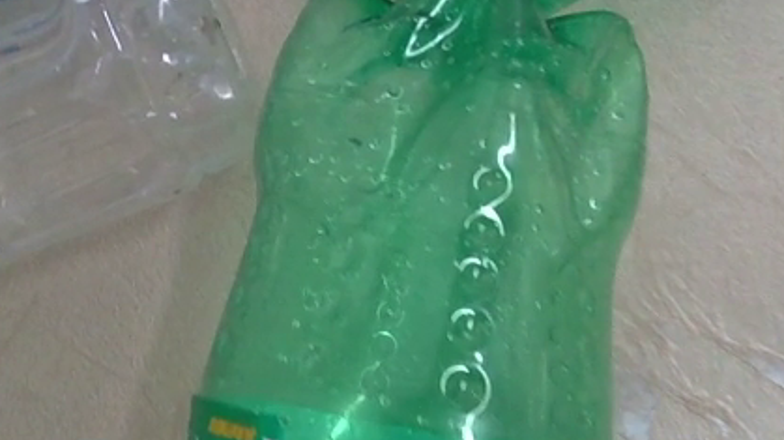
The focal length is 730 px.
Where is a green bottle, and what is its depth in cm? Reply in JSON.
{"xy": [403, 414], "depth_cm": 8.8}
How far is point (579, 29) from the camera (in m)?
0.11
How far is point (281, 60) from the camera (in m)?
0.12
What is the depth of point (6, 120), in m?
0.13
